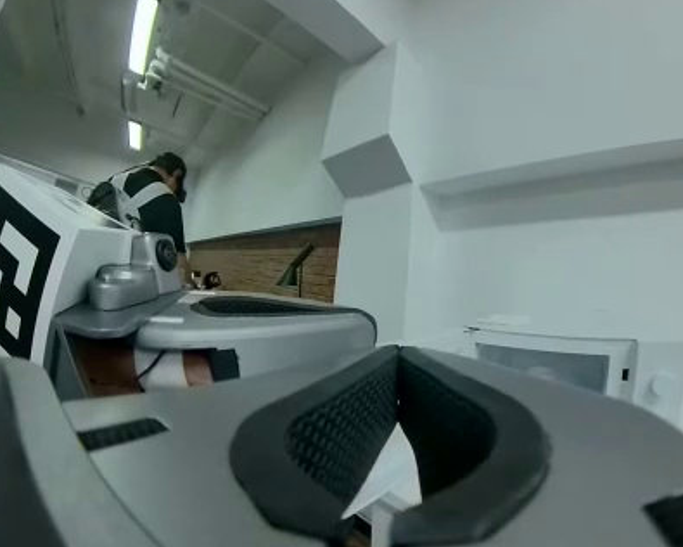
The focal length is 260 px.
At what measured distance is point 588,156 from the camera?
1.518 ft

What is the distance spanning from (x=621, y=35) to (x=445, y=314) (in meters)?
1.200

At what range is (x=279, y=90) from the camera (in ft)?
8.389

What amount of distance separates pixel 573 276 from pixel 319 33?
1.464 metres

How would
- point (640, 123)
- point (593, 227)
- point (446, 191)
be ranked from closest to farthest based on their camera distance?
point (640, 123)
point (593, 227)
point (446, 191)

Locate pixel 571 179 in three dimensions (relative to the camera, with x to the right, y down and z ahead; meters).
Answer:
(0.736, -0.284, 0.595)

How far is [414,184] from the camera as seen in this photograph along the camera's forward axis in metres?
0.905

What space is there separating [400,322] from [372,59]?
115.3 centimetres

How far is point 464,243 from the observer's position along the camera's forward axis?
91.7 cm

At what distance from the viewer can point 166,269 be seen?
14.4 cm

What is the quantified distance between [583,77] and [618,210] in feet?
1.447

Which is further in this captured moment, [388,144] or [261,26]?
[261,26]

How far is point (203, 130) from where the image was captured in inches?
153.11

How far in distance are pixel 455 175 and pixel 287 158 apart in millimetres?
1547

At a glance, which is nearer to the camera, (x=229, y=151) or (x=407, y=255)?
(x=407, y=255)

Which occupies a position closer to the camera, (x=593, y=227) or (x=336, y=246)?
(x=593, y=227)

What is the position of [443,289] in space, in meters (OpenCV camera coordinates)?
(0.396, 0.074, 0.982)

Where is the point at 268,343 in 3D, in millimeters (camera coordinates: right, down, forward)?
(-30, 29, 110)

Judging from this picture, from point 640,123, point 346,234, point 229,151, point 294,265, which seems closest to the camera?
point 640,123

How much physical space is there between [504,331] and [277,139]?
238.5 centimetres

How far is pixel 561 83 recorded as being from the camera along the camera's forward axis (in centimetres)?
48.1

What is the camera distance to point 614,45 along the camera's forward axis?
0.317m

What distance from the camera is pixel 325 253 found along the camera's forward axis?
1655mm
